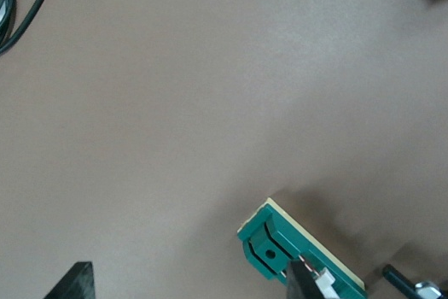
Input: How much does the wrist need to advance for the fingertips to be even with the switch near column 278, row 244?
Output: 11.0 centimeters.
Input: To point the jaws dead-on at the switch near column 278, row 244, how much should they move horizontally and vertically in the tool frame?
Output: 6.8 centimeters right / 3.1 centimeters down.
